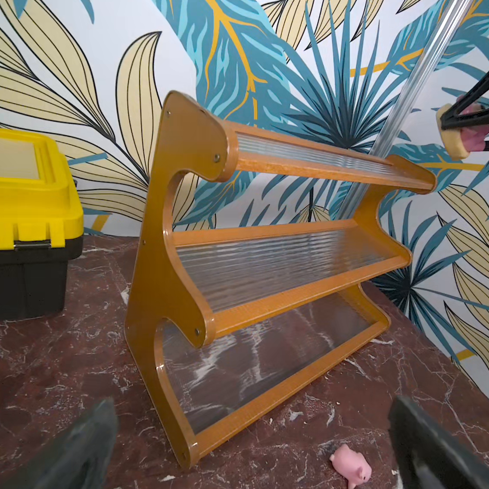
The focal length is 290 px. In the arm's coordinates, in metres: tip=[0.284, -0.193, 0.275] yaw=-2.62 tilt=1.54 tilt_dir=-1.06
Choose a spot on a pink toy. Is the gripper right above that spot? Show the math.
Pink toy: pixel (351, 465)
Going straight down, the gripper lands: below the image
Error right in the image ~ 0.225 m
Error up in the image ~ 0.131 m
Image right, in the arm's axes = (cos(yaw), sin(yaw)) = (cos(-2.62), sin(-2.62)) = (-0.867, -0.498)
Image up, in the arm's axes = (-sin(yaw), cos(yaw)) = (0.498, -0.867)
Move = error right * image right + error up * image up = 0.225 * (-0.867, -0.498) + 0.131 * (0.498, -0.867) = (-0.130, -0.226) m
New position = tip + move = (0.284, -0.193) + (-0.130, -0.226) = (0.154, -0.419) m
Length of the move = sqrt((-0.130)**2 + (-0.226)**2) = 0.261 m
Lined up (within 0.02 m)? 0.261 >= 0.02, so no
